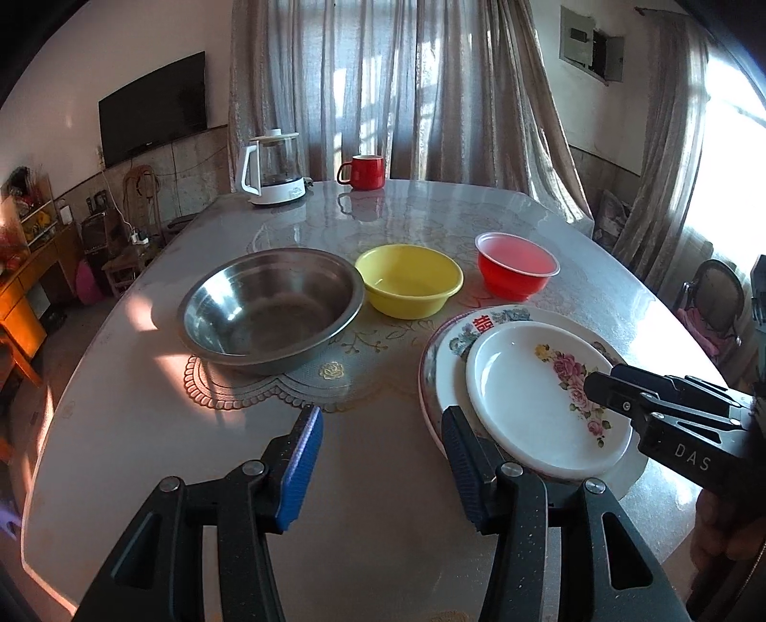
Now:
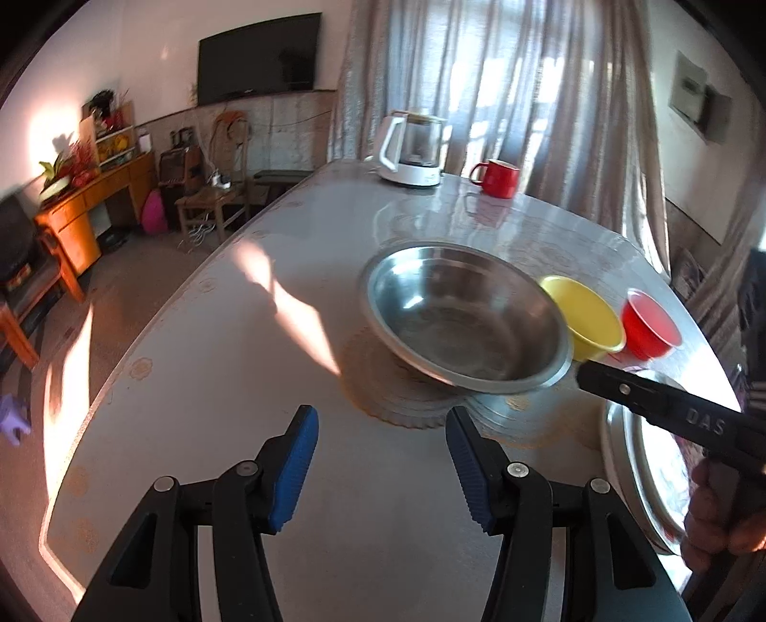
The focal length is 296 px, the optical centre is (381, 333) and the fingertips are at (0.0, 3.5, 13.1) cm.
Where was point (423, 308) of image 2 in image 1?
[245, 314]
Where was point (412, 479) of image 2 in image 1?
[230, 449]
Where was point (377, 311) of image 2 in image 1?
[192, 332]
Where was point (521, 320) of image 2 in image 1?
[328, 292]
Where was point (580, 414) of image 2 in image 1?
[403, 369]
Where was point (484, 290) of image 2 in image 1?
[283, 281]
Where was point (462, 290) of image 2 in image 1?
[267, 288]
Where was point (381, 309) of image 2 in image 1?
[202, 328]
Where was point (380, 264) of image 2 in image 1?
[194, 295]
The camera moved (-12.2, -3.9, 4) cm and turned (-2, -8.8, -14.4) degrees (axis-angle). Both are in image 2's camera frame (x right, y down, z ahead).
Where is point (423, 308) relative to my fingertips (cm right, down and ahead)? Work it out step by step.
In image 1: (245, 314)
Lens distortion: too large to triangulate
Depth by eye ≈ 27.5 cm
Right of the camera = (x - centre x) · depth / focal length = (423 - 381) · 27.5 / 296 = 3.9 cm
Down from the camera = (y - centre y) · depth / focal length = (308 - 333) · 27.5 / 296 = -2.3 cm
From the fingertips = (right, down, depth) - fingertips = (3.9, -2.3, 27.5) - (0.0, 3.5, 13.1) = (3.9, -5.8, 14.4) cm
Between the fingers? no
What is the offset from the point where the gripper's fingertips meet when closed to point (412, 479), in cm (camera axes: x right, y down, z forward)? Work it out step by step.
In image 1: (230, 449)
Lens distortion: too large to triangulate
Depth by eye ≈ 17.0 cm
Right of the camera ≈ 2.0 cm
Down from the camera ≈ 9.2 cm
From the fingertips = (right, down, depth) - fingertips = (2.0, 9.2, 17.0) - (0.0, 3.5, 13.1) = (2.0, 5.7, 3.9) cm
Between the fingers? no
